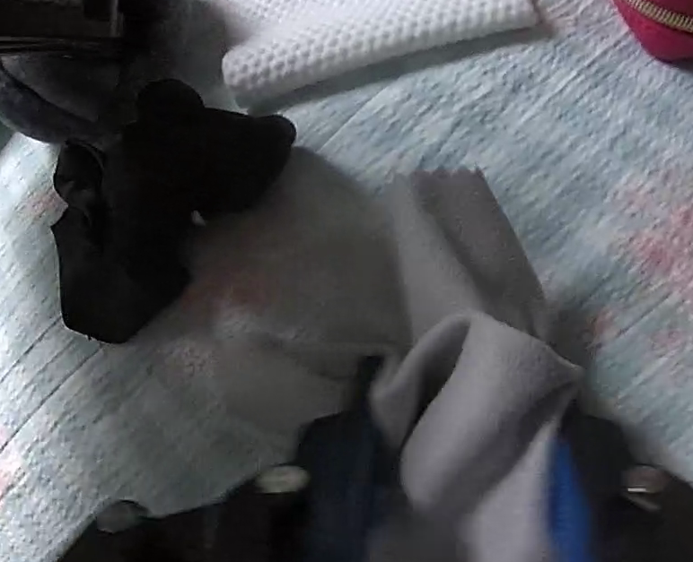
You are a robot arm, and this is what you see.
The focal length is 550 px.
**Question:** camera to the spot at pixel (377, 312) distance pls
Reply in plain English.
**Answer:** The spot at pixel (377, 312) sits 0.135 metres from the camera.

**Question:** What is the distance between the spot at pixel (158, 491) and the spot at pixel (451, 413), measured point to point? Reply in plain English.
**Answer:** The vector from the spot at pixel (158, 491) to the spot at pixel (451, 413) has a length of 0.084 metres.

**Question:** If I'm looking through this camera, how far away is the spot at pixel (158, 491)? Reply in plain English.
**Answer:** The spot at pixel (158, 491) lies at roughly 0.134 metres from the camera.

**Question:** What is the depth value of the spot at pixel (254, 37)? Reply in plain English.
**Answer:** The spot at pixel (254, 37) lies at roughly 0.174 metres from the camera.

